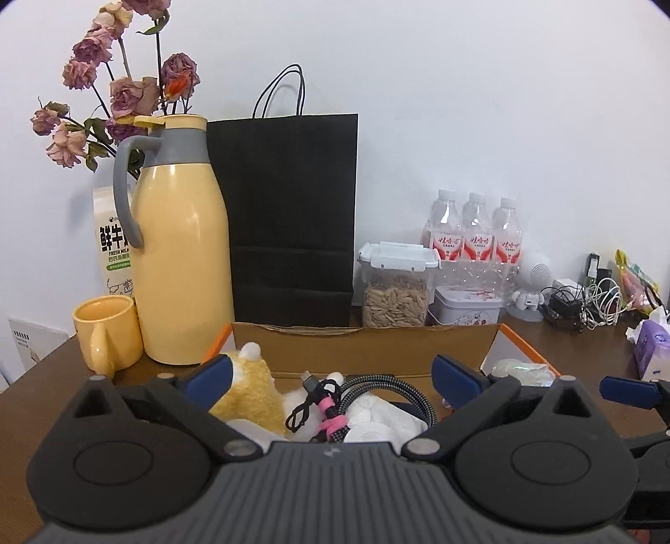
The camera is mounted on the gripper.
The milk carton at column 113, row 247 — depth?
About 406 mm from the camera.

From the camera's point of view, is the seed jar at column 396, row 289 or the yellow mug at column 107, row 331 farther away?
That would be the seed jar.

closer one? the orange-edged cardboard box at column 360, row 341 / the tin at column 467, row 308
The orange-edged cardboard box.

